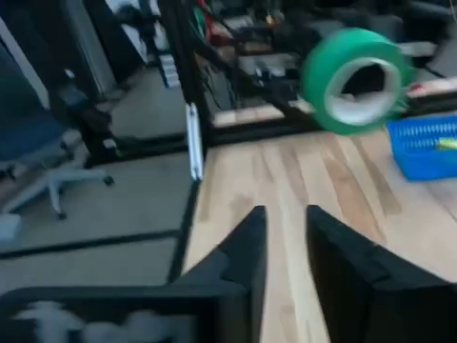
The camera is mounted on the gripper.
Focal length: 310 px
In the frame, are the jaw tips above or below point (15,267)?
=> above
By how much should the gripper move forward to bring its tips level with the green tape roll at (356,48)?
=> approximately 125mm
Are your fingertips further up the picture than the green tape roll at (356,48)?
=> no
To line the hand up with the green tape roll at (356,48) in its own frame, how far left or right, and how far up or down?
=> 50mm to the right and 59mm up
